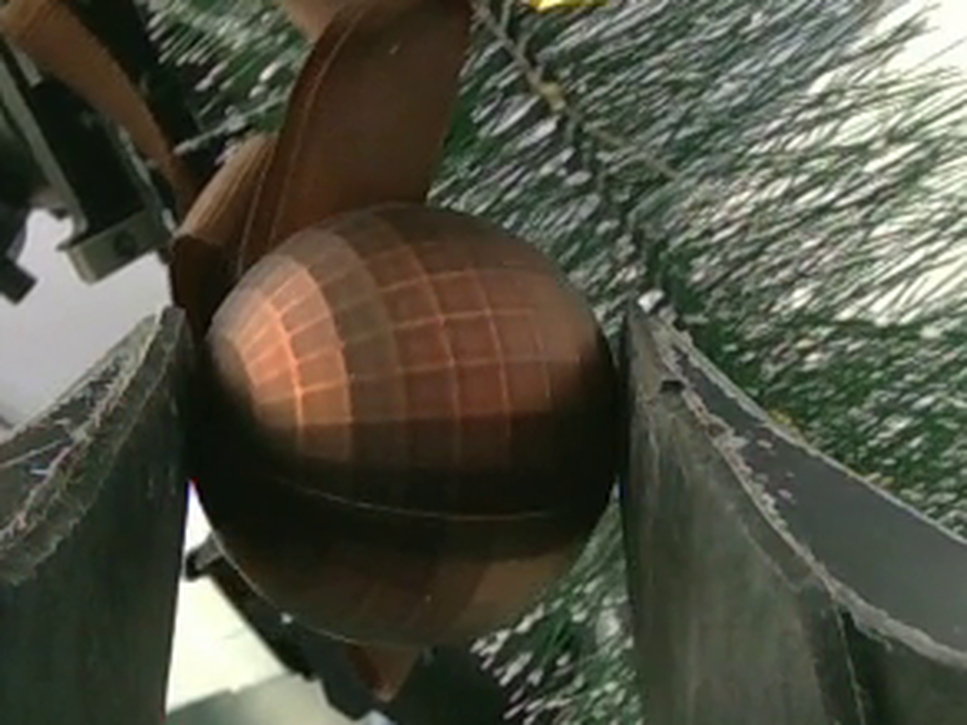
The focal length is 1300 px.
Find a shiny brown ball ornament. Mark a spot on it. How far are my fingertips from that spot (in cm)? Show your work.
Where the fingertips would meet: pixel (417, 346), depth ≈ 14.9 cm
Shiny brown ball ornament: pixel (408, 438), depth ≈ 12.1 cm
Forward = object depth - fingertip depth = 12.1 - 14.9 = -2.8 cm
Right of the fingertips ≈ 0.0 cm
Down from the fingertips ≈ 0.5 cm
Total distance = √(forward² + right² + down²) = √((-2.8)² + 0.0² + 0.5²) = 2.8 cm
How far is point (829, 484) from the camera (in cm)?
9.7
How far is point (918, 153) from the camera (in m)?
0.201
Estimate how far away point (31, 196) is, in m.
0.370
